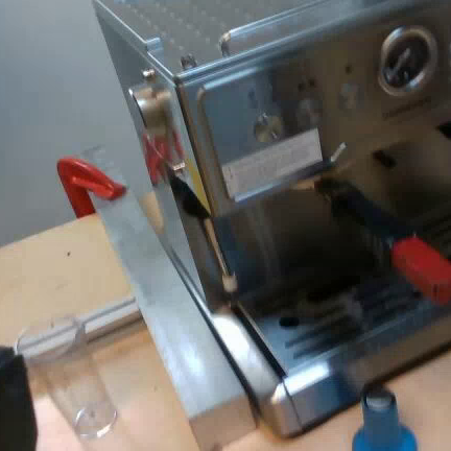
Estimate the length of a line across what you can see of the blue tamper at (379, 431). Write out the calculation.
True span ≈ 4.2 cm
Edges: (357, 431), (411, 431)
Apparent span = 411 - 357 = 54 px
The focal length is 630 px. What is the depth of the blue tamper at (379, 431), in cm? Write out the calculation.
Depth = focal length · true span / apparent span = 630 · 4.2 / 54 = 49.0 cm
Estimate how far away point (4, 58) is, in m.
1.05
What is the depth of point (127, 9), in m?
0.48
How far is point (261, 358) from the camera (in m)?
0.54
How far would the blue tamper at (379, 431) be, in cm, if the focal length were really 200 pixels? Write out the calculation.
Depth = focal length · true span / apparent span = 200 · 4.2 / 54 = 15.6 cm
